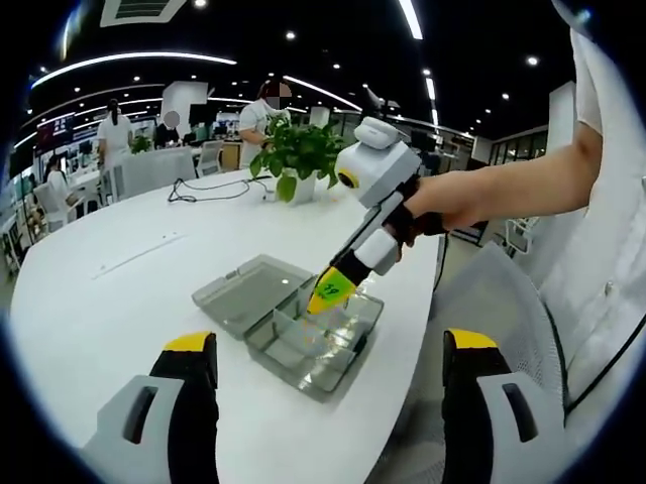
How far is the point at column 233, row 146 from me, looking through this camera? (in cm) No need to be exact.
I'd say 415 centimeters.
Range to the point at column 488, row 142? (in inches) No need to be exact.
157 inches or so.
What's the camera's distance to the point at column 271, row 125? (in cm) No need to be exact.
Close to 68 centimeters.
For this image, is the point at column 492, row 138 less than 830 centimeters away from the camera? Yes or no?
yes
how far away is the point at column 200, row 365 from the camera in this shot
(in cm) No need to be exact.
Its depth is about 6 centimeters.
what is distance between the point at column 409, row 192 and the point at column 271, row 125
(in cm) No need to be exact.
That's roughly 68 centimeters.
